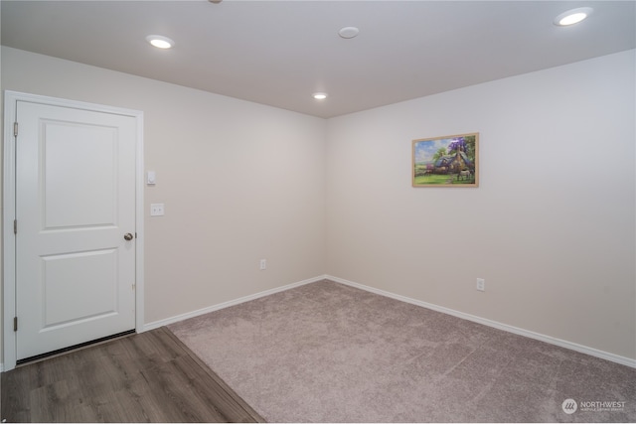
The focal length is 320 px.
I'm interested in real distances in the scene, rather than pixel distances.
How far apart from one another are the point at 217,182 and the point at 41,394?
2.24 metres

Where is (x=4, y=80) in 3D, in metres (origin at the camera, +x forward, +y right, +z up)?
(2.37, -2.34, 0.98)

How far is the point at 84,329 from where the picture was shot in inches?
109

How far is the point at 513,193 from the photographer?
119 inches

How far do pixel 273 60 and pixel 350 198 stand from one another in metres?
2.30

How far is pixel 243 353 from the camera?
8.68ft

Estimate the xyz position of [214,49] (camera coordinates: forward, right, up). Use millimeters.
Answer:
(2393, -785, 1231)

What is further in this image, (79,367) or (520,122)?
(520,122)

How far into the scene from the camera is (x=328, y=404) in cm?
203

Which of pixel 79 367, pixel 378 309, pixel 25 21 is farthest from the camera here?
pixel 378 309

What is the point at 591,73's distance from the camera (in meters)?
2.57

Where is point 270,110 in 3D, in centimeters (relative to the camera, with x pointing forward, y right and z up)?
(404, -60, 129)

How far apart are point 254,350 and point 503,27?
3.04m

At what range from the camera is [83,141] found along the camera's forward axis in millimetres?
2695

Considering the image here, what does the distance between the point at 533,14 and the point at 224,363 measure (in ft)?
10.5

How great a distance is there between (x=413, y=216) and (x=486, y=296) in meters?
1.13

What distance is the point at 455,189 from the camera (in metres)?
3.42

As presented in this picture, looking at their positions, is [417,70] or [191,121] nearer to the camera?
[417,70]

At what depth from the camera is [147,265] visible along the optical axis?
3.09 meters

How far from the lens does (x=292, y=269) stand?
174 inches

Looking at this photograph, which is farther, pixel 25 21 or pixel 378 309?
pixel 378 309

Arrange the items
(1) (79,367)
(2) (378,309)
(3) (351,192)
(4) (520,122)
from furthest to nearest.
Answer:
1. (3) (351,192)
2. (2) (378,309)
3. (4) (520,122)
4. (1) (79,367)

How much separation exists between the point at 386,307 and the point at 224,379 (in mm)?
2044
